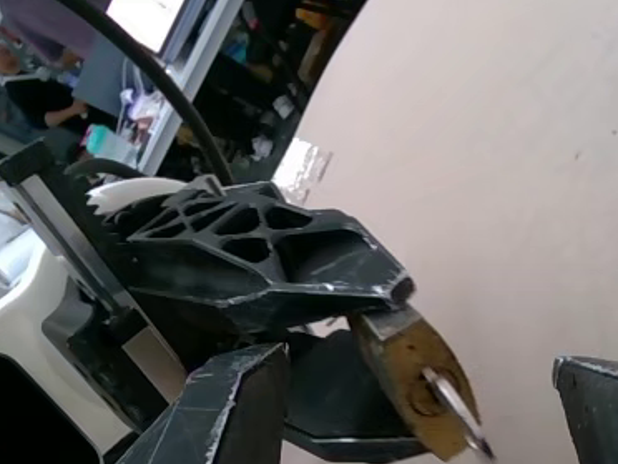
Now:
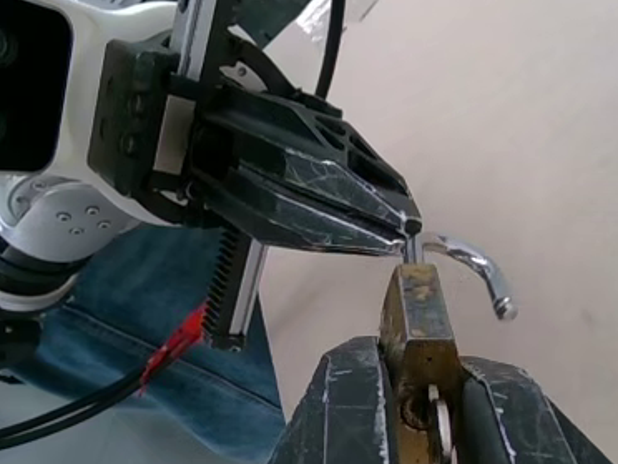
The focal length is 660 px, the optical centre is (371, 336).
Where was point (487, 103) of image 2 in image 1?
[445, 234]
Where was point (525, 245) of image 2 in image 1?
[513, 370]
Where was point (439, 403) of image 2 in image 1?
on the gripper
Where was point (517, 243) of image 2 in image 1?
[505, 370]
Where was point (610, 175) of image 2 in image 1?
[575, 280]
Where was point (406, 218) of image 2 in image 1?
moved
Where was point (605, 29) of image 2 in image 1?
[533, 138]
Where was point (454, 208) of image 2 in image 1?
hidden
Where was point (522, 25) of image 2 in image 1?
[459, 152]
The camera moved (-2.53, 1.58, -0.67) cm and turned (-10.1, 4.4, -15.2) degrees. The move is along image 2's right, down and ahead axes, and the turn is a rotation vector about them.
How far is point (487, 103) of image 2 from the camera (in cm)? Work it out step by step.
In image 1: (445, 234)
Lens distortion: small
Corrected for the turn = (445, 234) rotated by (10.1, -4.4, 15.2) degrees = (437, 130)
Disparity in x = 437 - 487 = -50 px
Pixels from centre = 437 - 371 = 66 px
Depth = (focal length · move right - pixels from centre · move ahead) / disparity = (660 · (-2.53) - 66 · (-0.67)) / (-50) = (-1669.8 - (-44.22)) / (-50) = -1625.58 / (-50) = 32.5 cm
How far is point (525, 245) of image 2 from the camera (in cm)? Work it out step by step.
In image 1: (513, 370)
Lens distortion: small
Corrected for the turn = (513, 370) rotated by (10.1, -4.4, 15.2) degrees = (463, 284)
Disparity in x = 463 - 525 = -62 px
Pixels from centre = 463 - 371 = 92 px
Depth = (focal length · move right - pixels from centre · move ahead) / disparity = (660 · (-2.53) - 92 · (-0.67)) / (-62) = (-1669.8 - (-61.64)) / (-62) = -1608.16 / (-62) = 25.9 cm
